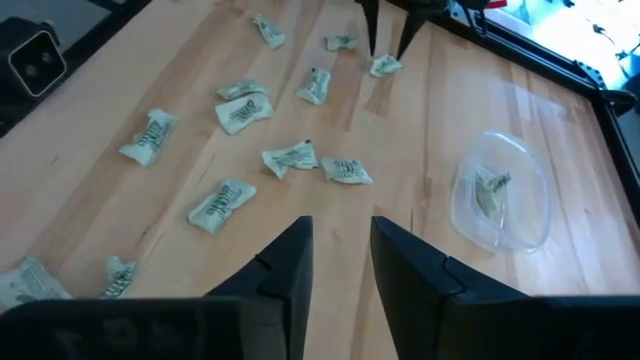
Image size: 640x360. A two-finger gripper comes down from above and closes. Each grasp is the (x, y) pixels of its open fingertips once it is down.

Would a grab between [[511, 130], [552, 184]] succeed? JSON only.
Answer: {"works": false, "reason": "misses"}

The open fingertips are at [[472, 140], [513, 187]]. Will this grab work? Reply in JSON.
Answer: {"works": true}

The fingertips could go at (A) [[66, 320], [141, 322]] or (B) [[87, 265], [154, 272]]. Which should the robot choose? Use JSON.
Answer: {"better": "B", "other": "misses"}

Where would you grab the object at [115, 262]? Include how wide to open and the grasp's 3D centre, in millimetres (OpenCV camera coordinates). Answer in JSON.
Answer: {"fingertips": [[90, 248], [145, 308]], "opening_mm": 60, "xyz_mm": [-142, 71, 229]}

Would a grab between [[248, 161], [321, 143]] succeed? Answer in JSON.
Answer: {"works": true}

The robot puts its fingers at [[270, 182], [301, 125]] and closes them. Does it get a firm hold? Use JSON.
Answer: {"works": false, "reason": "slips"}

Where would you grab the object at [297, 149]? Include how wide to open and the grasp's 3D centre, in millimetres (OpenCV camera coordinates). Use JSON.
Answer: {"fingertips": [[253, 166], [317, 142]], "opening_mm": 77, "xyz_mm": [-30, -24, 329]}

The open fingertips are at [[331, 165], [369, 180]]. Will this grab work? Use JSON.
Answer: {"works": false, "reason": "slips"}

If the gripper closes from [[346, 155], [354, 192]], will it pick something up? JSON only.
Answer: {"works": true}

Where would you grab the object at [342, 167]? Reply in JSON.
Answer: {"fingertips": [[345, 154], [346, 191]]}

